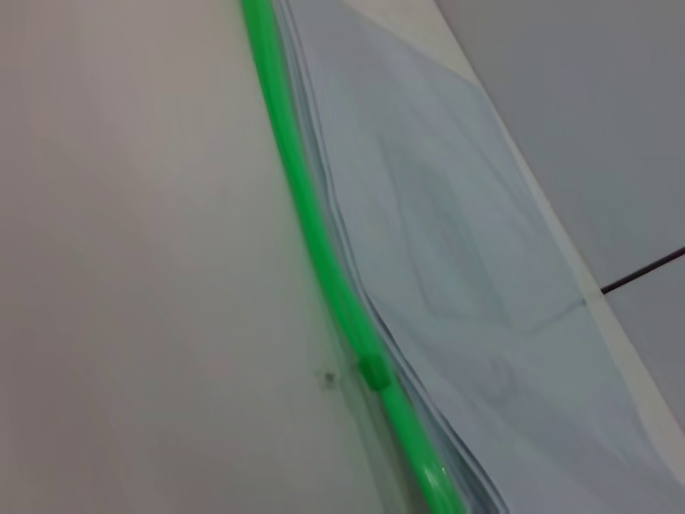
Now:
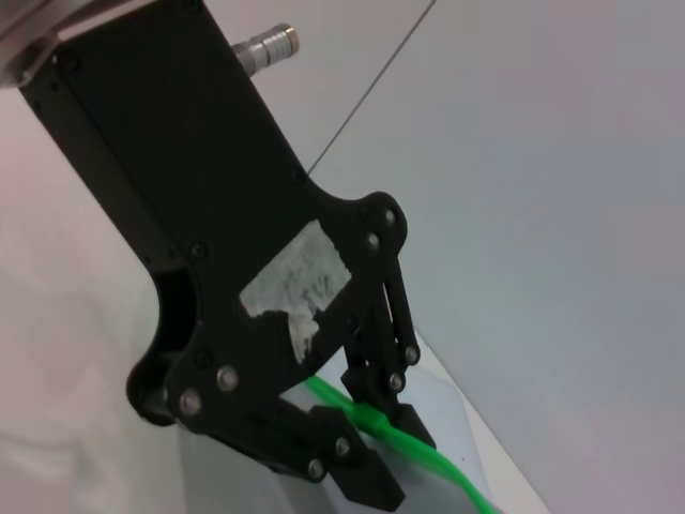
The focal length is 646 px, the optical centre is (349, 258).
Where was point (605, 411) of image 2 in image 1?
[642, 134]
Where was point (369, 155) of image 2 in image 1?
out of view
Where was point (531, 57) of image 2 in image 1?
out of view
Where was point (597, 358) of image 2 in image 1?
[648, 80]
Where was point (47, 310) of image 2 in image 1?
out of view
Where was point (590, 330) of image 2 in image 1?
[647, 51]
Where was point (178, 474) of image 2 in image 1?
[251, 60]
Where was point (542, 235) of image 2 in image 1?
out of view
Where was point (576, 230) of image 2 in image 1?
out of view
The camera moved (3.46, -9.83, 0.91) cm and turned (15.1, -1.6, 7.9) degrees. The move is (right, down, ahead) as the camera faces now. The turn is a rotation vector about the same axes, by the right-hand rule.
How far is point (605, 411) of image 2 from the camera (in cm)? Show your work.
Match in image 1: (642, 134)
Lens distortion: small
Corrected for the turn = (642, 134) rotated by (-15.1, 1.6, -7.9) degrees = (649, 265)
Parallax in y = 265 − 411 = -146 px
Pixels from centre = 265 − 258 = 7 px
Depth = (focal length × move down − pixels from centre × move ahead) ÷ parallax = (646 × (-9.83) − 7 × 0.91) ÷ (-146) = (-6350.18 − 6.37) ÷ (-146) = -6356.55 ÷ (-146) = 43.5 cm
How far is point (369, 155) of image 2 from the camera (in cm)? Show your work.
Match in image 1: out of view, so can't triangulate
Depth by eye ≈ 59.3 cm
